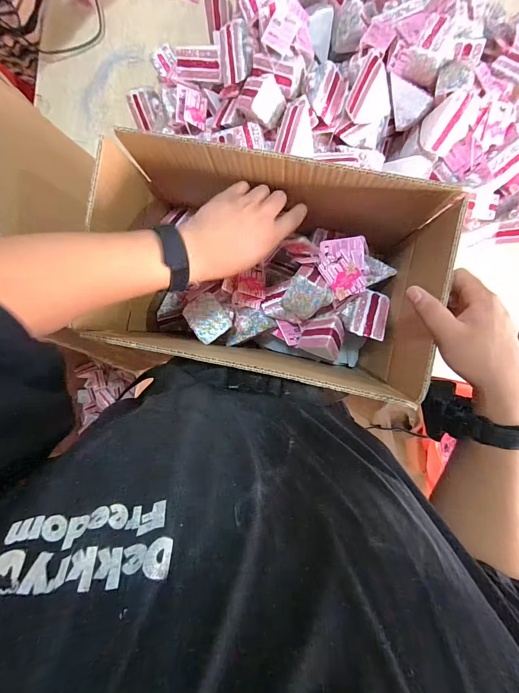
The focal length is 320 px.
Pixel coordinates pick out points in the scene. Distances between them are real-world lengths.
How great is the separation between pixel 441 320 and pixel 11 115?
631 millimetres

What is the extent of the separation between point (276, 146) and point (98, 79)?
0.502 metres

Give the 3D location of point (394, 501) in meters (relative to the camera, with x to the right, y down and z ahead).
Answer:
(0.099, 0.113, 0.236)

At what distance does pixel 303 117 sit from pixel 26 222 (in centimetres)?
48.4

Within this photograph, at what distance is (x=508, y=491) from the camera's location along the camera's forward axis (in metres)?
0.332

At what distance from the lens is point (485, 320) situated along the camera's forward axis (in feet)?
1.009

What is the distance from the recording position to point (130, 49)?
2.383ft

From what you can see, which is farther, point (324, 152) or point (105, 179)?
point (324, 152)

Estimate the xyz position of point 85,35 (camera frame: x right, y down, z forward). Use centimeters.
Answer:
(-41.4, -73.7, 76.3)

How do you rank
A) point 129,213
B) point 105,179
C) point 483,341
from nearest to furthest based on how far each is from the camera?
point 483,341, point 105,179, point 129,213

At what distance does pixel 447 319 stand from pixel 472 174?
0.452 meters

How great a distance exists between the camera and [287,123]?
584mm

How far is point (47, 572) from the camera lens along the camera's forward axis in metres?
0.129

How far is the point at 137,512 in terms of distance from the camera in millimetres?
158

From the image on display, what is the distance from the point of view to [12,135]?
18.04 inches

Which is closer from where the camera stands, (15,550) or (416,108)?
(15,550)

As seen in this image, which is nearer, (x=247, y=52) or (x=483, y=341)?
(x=483, y=341)

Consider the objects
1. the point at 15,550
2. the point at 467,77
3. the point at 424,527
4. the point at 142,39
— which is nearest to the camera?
the point at 15,550

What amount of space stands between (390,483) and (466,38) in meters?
0.735

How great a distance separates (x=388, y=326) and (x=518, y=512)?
0.264 meters

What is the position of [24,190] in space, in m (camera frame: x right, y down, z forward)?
(-0.348, -0.231, 0.476)

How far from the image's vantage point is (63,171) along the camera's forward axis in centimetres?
56.1

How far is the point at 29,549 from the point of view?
0.431ft
